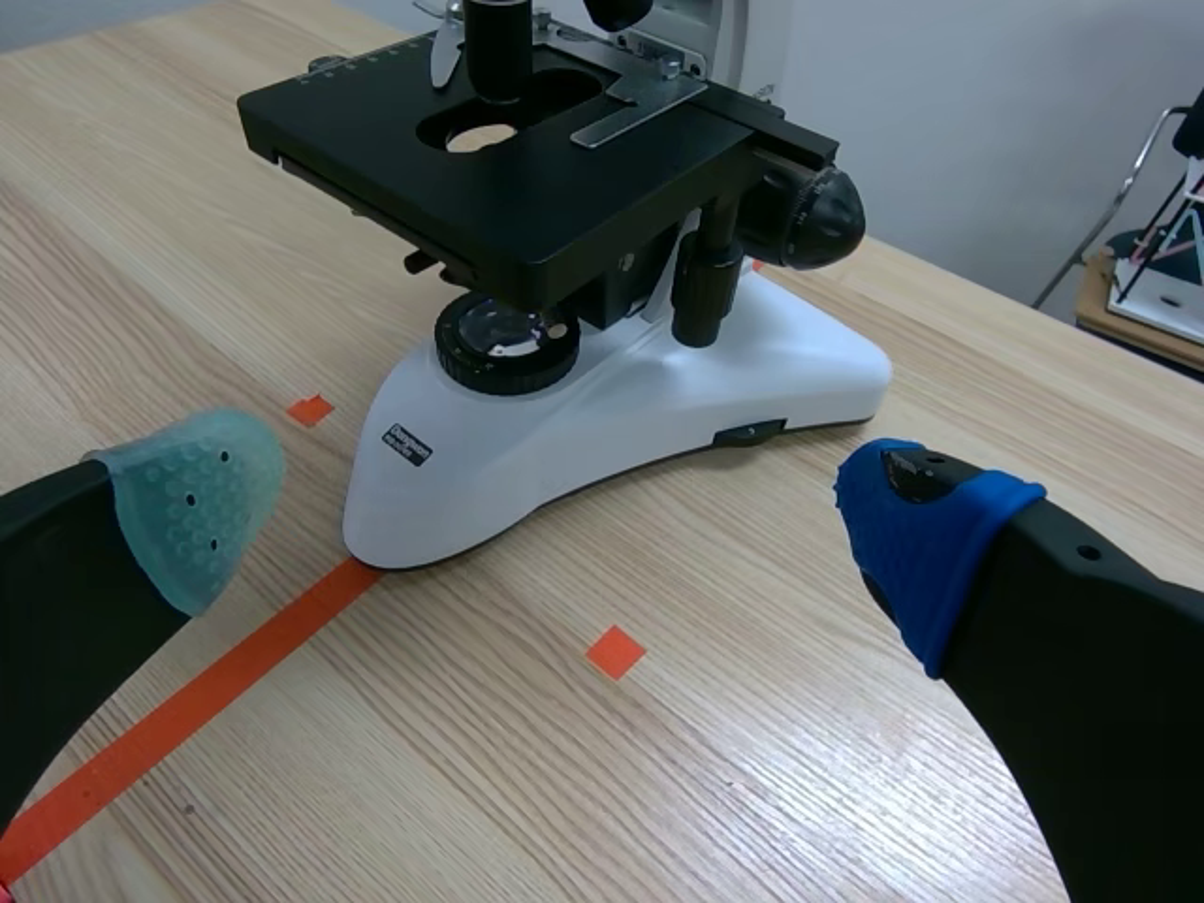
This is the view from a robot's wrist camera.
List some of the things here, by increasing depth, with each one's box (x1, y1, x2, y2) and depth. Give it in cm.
- black and white microscope: [239, 0, 890, 568], 21.7 cm
- orange tape strip: [0, 559, 382, 886], 26.3 cm
- orange tape square: [587, 625, 645, 681], 32.5 cm
- orange tape square: [286, 395, 335, 427], 40.2 cm

